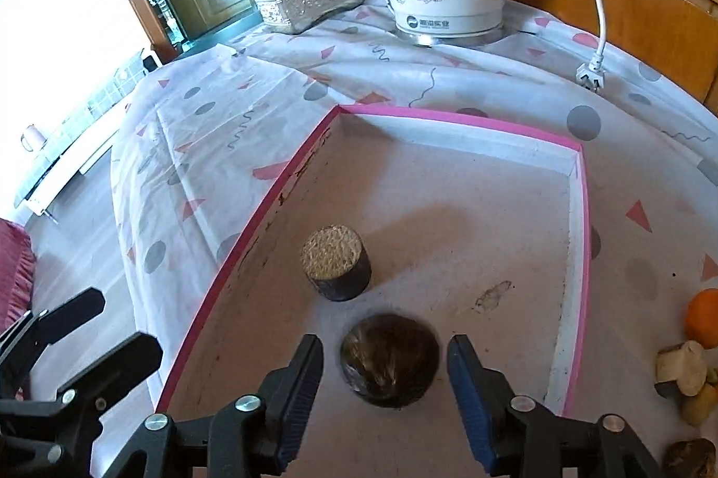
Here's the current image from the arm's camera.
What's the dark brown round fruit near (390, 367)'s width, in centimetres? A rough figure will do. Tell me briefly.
Probably around 5 cm.
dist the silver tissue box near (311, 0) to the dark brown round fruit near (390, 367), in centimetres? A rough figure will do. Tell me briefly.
Just about 58 cm.
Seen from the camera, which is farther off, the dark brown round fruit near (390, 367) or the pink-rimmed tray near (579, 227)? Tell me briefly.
That would be the pink-rimmed tray.
